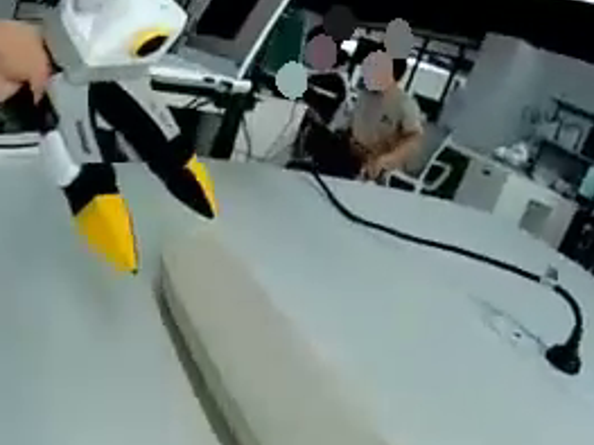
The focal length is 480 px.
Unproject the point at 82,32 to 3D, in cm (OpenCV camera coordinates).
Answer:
(-12.9, -11.8, 24.9)

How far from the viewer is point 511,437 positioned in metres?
0.26

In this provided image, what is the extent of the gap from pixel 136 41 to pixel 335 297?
0.24 meters

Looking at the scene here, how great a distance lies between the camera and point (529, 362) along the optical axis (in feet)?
1.21

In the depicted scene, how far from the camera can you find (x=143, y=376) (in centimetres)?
22.7

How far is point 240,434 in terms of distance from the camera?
0.20 meters

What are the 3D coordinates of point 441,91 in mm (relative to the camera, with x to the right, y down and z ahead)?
(1698, -1668, 5532)

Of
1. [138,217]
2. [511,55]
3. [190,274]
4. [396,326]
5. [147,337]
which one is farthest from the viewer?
[511,55]

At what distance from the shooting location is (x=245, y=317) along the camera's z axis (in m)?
0.27

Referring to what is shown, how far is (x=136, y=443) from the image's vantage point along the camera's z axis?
0.598 ft

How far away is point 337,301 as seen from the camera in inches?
14.72

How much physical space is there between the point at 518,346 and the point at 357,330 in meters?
0.17

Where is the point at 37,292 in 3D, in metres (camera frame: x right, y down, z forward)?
(-0.165, 0.035, 0.267)

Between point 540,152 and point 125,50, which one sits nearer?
point 125,50

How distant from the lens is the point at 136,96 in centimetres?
32.4

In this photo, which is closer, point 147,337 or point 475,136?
point 147,337

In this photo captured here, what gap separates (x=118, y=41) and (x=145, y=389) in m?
0.20

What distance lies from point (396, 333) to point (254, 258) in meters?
0.14

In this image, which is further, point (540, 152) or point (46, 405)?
point (540, 152)

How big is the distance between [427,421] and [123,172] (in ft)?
1.44

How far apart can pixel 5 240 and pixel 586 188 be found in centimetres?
397.1

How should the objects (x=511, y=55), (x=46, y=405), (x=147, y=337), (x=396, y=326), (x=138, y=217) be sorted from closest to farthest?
(x=46, y=405), (x=147, y=337), (x=396, y=326), (x=138, y=217), (x=511, y=55)

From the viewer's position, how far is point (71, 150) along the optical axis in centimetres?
26.3
